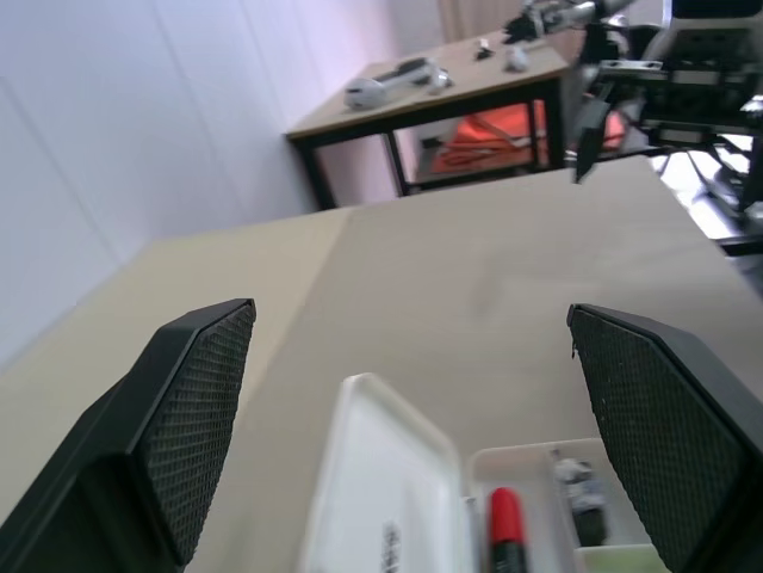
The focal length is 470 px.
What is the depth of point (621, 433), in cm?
8.3
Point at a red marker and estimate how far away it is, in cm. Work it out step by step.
Position in the image: (507, 530)
Edges: (490, 531), (522, 530)
Size in the image = sqrt((522 - 490)**2 + (531 - 530)**2) = 32 px
Real size ~ 1.5 cm
Depth = focal length * real size / size in the image = 470 * 1.5 / 32 = 22.0 cm
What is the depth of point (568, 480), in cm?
23.3
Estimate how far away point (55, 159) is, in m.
0.647
